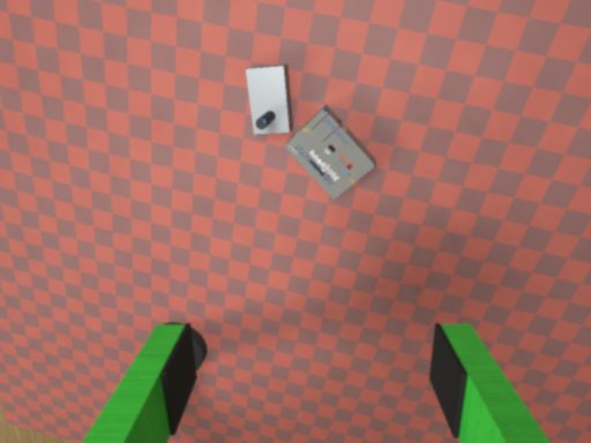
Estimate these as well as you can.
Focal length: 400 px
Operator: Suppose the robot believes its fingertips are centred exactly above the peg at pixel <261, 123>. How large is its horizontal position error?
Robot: 0.090 metres
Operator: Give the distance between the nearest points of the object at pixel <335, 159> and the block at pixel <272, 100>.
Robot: 0.005 metres
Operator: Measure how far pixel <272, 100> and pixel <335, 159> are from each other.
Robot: 0.091 metres
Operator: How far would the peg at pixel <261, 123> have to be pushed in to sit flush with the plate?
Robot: 0.040 metres
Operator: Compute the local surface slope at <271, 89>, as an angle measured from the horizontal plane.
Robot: 0°
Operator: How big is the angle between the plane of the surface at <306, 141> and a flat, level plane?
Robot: 0°
